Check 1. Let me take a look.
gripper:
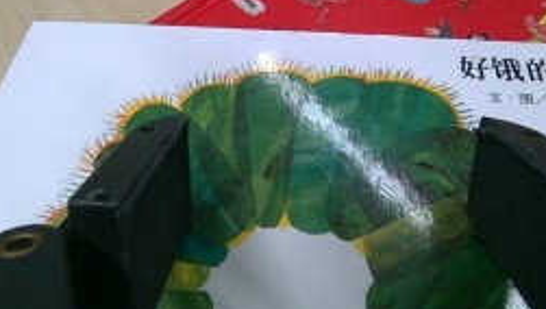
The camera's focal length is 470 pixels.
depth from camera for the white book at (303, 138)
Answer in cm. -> 11.5 cm
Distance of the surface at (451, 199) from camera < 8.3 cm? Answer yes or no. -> no
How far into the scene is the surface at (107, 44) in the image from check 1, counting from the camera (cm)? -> 12.3 cm
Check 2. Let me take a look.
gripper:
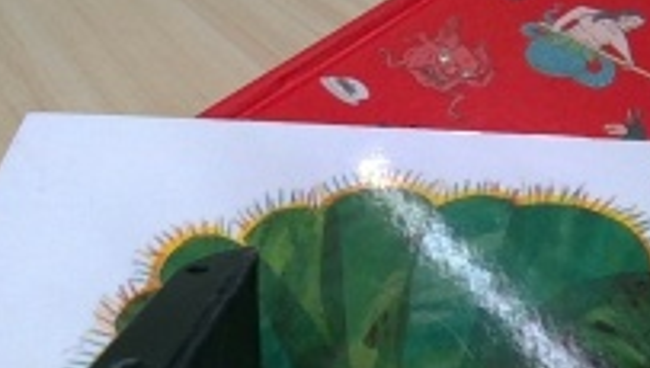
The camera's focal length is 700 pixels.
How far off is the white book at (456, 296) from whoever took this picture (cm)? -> 11.2 cm
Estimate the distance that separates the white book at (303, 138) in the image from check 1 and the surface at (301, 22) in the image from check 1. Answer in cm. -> 5.5 cm
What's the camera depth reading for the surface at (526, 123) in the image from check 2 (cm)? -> 15.3 cm
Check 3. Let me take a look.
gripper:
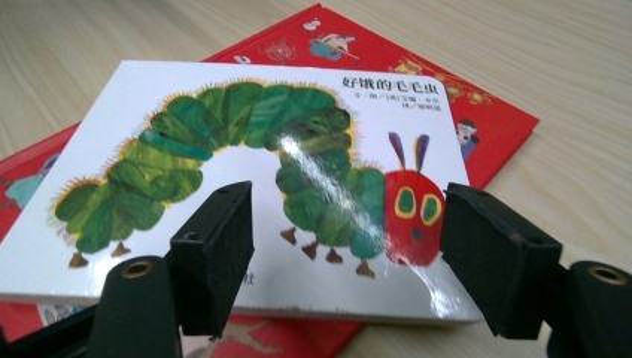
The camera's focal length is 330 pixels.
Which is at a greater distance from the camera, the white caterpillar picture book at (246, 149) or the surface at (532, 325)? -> the white caterpillar picture book at (246, 149)
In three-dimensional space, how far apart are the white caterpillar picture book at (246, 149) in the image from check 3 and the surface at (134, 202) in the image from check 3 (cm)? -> 4.9 cm
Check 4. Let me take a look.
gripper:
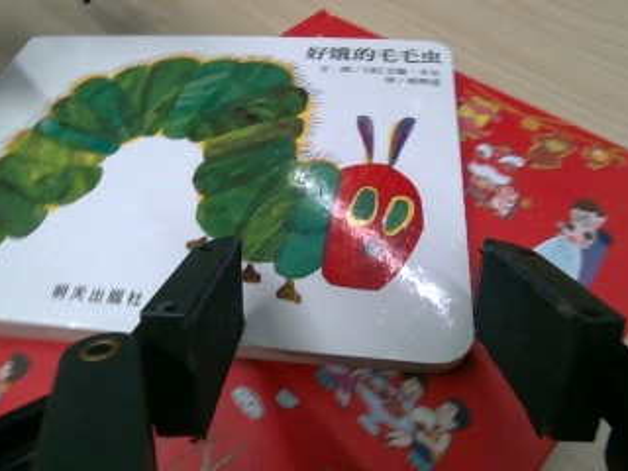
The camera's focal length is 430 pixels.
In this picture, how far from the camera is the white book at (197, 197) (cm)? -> 11.9 cm
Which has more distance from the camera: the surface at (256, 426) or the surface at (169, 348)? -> the surface at (256, 426)
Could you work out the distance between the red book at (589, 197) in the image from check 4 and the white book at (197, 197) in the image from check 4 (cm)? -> 12.0 cm
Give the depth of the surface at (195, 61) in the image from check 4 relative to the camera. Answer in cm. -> 16.7 cm
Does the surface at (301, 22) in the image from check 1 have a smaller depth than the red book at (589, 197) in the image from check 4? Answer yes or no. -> no
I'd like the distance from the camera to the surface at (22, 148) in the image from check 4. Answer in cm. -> 14.1 cm
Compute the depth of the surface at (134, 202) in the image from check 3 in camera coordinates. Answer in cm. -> 12.8 cm
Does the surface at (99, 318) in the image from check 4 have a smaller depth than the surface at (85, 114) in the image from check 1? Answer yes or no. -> yes
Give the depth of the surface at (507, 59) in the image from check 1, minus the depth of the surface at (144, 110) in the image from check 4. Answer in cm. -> -2.4 cm
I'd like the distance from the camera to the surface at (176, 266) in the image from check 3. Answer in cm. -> 5.7 cm
